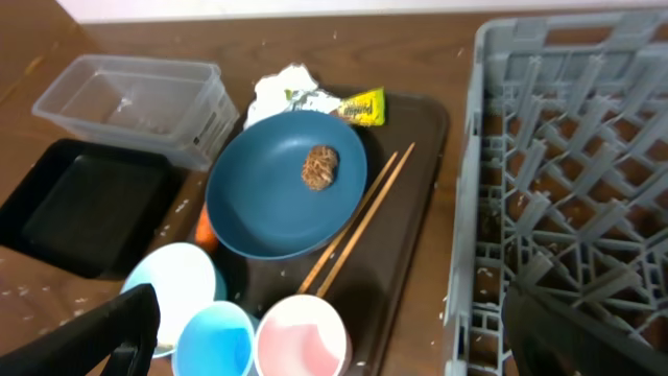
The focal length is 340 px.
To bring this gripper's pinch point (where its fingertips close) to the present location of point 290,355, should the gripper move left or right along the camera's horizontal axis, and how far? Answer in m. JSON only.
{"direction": "left", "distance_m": 0.032}

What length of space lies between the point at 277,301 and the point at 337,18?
50.1 centimetres

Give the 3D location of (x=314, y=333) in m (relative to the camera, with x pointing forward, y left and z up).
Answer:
(0.283, 0.013, -0.123)

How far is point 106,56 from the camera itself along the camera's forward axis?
559 millimetres

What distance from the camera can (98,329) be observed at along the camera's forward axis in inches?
2.76

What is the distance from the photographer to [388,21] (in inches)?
22.62

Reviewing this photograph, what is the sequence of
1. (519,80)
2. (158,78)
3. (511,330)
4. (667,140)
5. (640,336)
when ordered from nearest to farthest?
1. (511,330)
2. (640,336)
3. (667,140)
4. (519,80)
5. (158,78)

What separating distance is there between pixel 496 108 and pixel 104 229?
1.859 ft

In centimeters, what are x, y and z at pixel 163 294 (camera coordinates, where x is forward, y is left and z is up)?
(40.1, 19.9, -12.8)

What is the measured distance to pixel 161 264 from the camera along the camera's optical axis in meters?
0.40

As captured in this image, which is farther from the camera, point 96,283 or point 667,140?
point 96,283

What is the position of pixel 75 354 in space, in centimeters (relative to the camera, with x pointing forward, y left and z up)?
(6.4, 4.9, -3.2)

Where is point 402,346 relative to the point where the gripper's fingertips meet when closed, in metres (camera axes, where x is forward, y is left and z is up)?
(0.232, -0.070, -0.120)

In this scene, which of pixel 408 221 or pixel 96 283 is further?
pixel 96 283

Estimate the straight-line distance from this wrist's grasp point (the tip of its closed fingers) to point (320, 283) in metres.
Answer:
0.29

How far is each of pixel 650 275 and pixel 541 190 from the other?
11.3cm

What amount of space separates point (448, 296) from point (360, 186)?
5.57 inches

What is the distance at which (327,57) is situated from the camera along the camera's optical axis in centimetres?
56.6

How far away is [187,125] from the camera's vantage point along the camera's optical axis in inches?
17.01

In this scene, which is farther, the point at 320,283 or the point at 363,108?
the point at 363,108

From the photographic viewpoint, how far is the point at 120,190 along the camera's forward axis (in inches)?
20.71

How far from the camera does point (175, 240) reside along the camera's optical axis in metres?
0.46

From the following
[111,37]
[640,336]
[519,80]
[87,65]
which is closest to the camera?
[640,336]

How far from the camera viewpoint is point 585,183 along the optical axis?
1.062 ft

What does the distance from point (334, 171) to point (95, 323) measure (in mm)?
374

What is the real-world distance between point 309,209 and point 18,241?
18.76 inches

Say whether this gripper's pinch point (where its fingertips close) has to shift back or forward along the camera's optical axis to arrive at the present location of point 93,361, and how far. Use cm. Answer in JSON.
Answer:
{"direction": "back", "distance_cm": 2.5}
